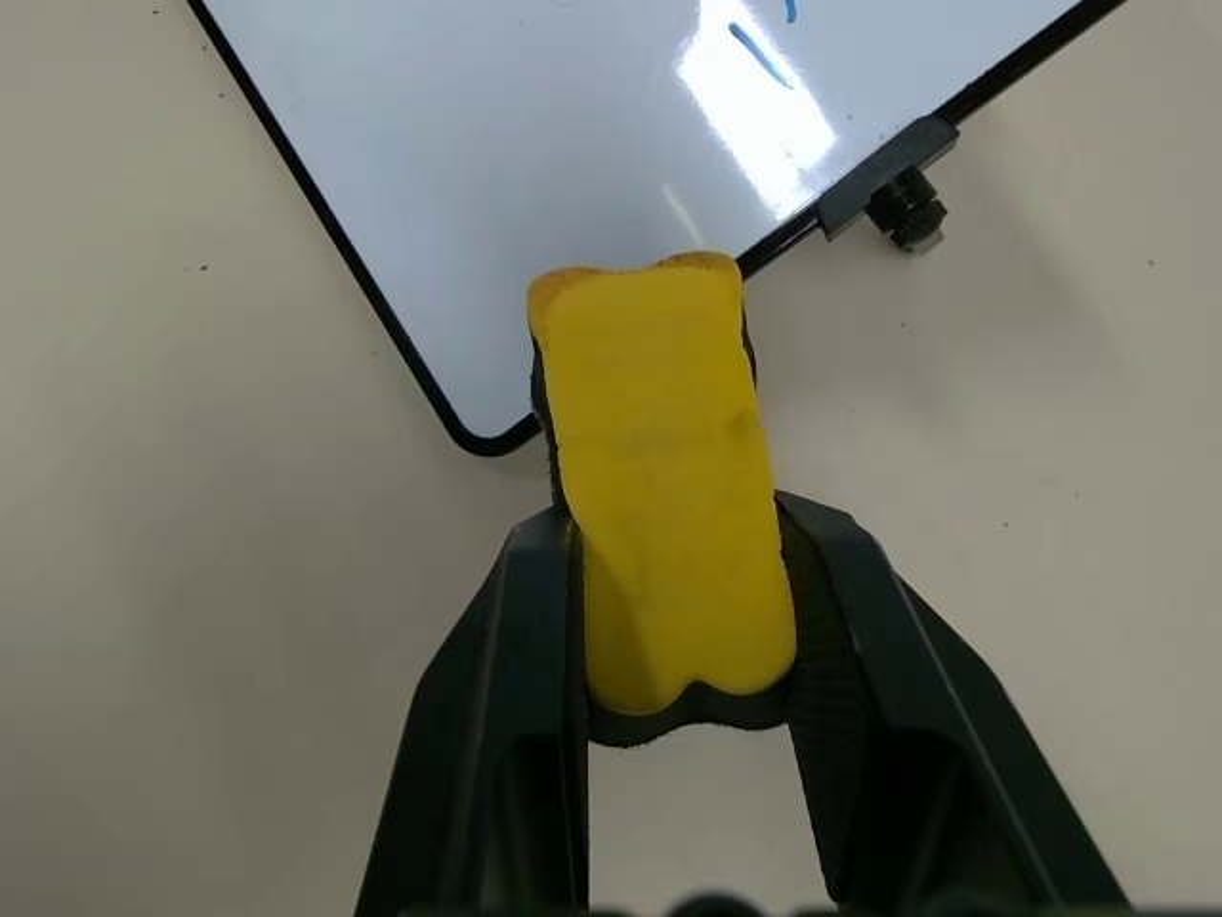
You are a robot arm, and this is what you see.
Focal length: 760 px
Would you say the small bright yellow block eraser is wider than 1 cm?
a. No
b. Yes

b.

